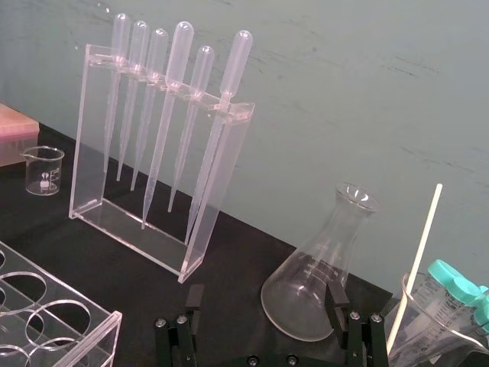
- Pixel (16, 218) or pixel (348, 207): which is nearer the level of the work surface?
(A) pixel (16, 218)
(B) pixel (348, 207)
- (A) pixel (16, 218)
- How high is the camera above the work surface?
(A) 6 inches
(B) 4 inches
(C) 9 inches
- (C) 9 inches
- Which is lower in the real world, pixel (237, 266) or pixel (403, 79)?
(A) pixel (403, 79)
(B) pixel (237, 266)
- (B) pixel (237, 266)
